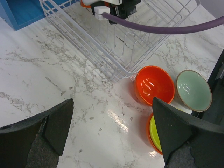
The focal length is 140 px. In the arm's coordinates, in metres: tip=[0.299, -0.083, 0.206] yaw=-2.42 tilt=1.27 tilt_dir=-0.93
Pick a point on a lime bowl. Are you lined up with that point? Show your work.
Lime bowl: pixel (154, 135)
Spot straight below the gripper: (92, 122)
Gap right in the picture ≈ 0.132 m
Gap up in the picture ≈ -0.029 m
Picture right, in the arm's axes = (cos(yaw), sin(yaw)) = (cos(-2.42), sin(-2.42)) = (-0.751, -0.661)
Picture up, in the arm's axes = (-sin(yaw), cos(yaw)) = (0.661, -0.751)
Move = gap right × picture right + gap up × picture up = 0.132 × (-0.751, -0.661) + (-0.029) × (0.661, -0.751) = (-0.118, -0.065) m
Goal = tip + move = (0.299, -0.083) + (-0.118, -0.065) = (0.181, -0.148) m
Distance to move = √((-0.118)² + (-0.065)²) = 0.135 m
Lined up (within 0.02 m)? 0.135 ≥ 0.02, so no
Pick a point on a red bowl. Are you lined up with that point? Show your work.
Red bowl: pixel (154, 85)
Spot straight below the gripper: (92, 122)
Gap right in the picture ≈ 0.166 m
Gap up in the picture ≈ 0.104 m
Picture right, in the arm's axes = (cos(yaw), sin(yaw)) = (cos(-2.42), sin(-2.42)) = (-0.751, -0.661)
Picture up, in the arm's axes = (-sin(yaw), cos(yaw)) = (0.661, -0.751)
Move = gap right × picture right + gap up × picture up = 0.166 × (-0.751, -0.661) + 0.104 × (0.661, -0.751) = (-0.056, -0.188) m
Goal = tip + move = (0.299, -0.083) + (-0.056, -0.188) = (0.243, -0.271) m
Distance to move = √((-0.056)² + (-0.188)²) = 0.196 m
Lined up (within 0.02 m)? 0.196 ≥ 0.02, so no
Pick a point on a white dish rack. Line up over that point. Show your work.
White dish rack: pixel (115, 53)
Spot straight below the gripper: (92, 122)
Gap right in the picture ≈ 0.056 m
Gap up in the picture ≈ 0.205 m
Picture right, in the arm's axes = (cos(yaw), sin(yaw)) = (cos(-2.42), sin(-2.42)) = (-0.751, -0.661)
Picture up, in the arm's axes = (-sin(yaw), cos(yaw)) = (0.661, -0.751)
Move = gap right × picture right + gap up × picture up = 0.056 × (-0.751, -0.661) + 0.205 × (0.661, -0.751) = (0.093, -0.191) m
Goal = tip + move = (0.299, -0.083) + (0.093, -0.191) = (0.392, -0.274) m
Distance to move = √(0.093² + (-0.191)²) = 0.212 m
Lined up to begin with (within 0.02 m)? 0.212 ≥ 0.02, so no
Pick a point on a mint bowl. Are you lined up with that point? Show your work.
Mint bowl: pixel (193, 90)
Spot straight below the gripper: (92, 122)
Gap right in the picture ≈ 0.294 m
Gap up in the picture ≈ 0.098 m
Picture right, in the arm's axes = (cos(yaw), sin(yaw)) = (cos(-2.42), sin(-2.42)) = (-0.751, -0.661)
Picture up, in the arm's axes = (-sin(yaw), cos(yaw)) = (0.661, -0.751)
Move = gap right × picture right + gap up × picture up = 0.294 × (-0.751, -0.661) + 0.098 × (0.661, -0.751) = (-0.156, -0.268) m
Goal = tip + move = (0.299, -0.083) + (-0.156, -0.268) = (0.143, -0.351) m
Distance to move = √((-0.156)² + (-0.268)²) = 0.310 m
Lined up (within 0.02 m)? 0.310 ≥ 0.02, so no
